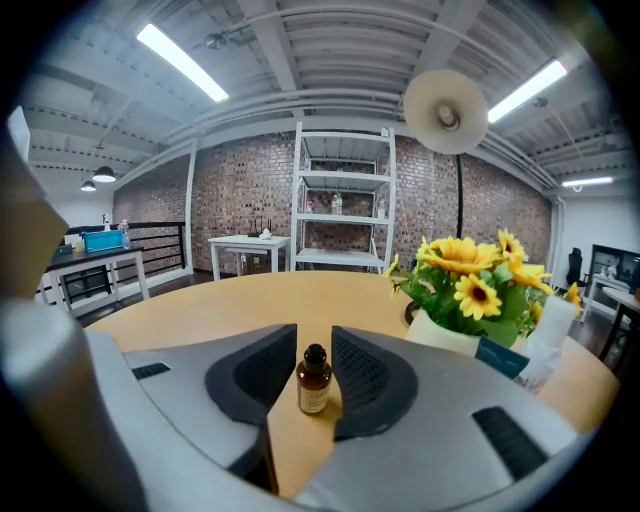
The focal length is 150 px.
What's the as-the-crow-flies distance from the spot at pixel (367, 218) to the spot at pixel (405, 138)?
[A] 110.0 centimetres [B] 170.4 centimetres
B
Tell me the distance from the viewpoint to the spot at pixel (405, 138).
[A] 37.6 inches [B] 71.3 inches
B
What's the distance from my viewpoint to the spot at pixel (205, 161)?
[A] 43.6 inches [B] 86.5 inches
B
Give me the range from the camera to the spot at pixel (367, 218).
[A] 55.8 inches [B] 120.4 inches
A
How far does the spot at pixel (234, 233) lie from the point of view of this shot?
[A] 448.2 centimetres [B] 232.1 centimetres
B
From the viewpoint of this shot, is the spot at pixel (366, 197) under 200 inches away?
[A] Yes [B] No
A
